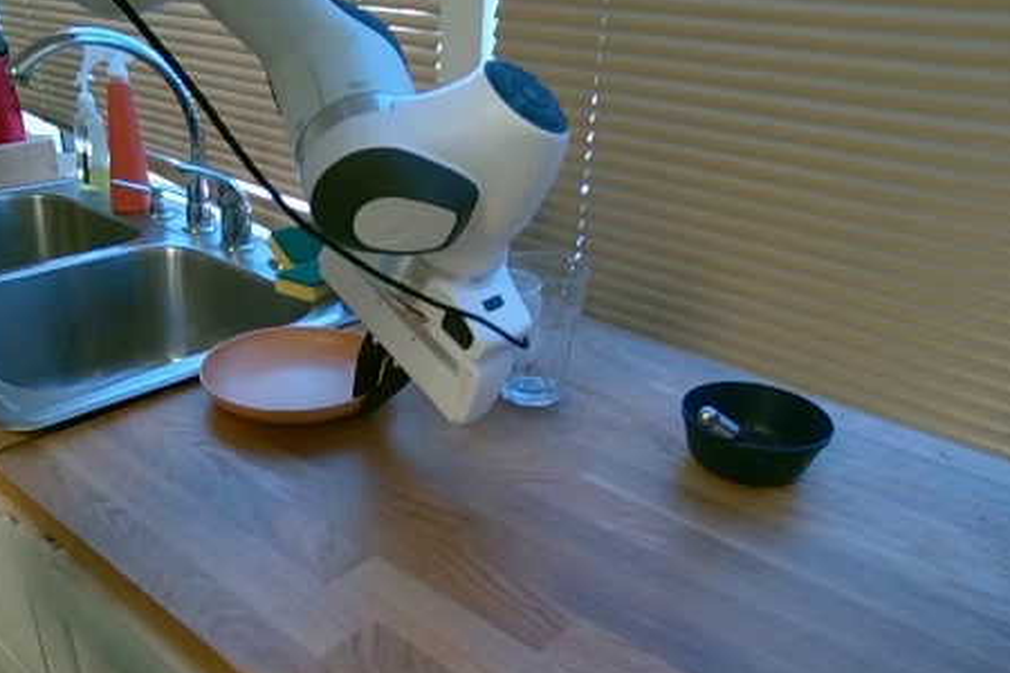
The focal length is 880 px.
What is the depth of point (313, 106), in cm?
56.8
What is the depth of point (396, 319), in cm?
72.2
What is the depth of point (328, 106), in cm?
55.9
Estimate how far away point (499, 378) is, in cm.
68.5
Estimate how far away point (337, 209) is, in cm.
55.2
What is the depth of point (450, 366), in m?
0.701
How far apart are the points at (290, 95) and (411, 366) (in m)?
0.233
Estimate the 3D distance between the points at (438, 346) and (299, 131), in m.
0.202
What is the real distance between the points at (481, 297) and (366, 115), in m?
0.167
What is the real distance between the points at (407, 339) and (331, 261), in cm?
10.1
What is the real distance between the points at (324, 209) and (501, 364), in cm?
19.8
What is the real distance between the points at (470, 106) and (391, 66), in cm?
7.3
